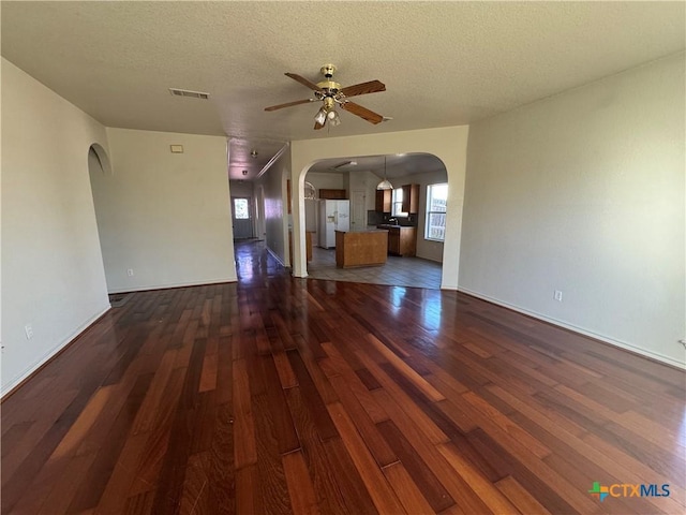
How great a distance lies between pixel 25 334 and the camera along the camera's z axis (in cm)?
230

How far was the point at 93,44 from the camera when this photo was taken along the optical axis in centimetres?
214

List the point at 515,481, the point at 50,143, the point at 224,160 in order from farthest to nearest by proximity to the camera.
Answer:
1. the point at 224,160
2. the point at 50,143
3. the point at 515,481

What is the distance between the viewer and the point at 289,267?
6562mm

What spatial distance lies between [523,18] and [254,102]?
8.69 ft

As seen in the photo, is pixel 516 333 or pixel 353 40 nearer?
pixel 353 40

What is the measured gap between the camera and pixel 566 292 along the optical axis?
10.5 feet

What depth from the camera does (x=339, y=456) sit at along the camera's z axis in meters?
1.54

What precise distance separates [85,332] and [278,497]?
3.12 meters

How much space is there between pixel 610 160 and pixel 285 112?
3.54m

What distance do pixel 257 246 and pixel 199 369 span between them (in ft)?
28.8

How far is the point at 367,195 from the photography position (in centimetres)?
970

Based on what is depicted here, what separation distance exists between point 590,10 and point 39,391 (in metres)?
4.65

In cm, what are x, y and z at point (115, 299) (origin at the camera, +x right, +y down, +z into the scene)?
(-342, 64, 425)

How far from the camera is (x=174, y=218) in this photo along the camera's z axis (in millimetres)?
4801

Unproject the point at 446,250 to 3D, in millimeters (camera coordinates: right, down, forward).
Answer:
(1753, -118, 4793)

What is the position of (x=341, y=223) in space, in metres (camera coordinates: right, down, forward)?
(-0.05, -1.15, 9.64)

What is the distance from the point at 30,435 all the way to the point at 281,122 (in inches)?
156

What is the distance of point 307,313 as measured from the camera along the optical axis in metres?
3.66

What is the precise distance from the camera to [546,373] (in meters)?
2.31

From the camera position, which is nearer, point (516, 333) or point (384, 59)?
point (384, 59)

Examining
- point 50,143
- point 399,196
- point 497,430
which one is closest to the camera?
point 497,430

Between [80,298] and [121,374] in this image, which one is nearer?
[121,374]
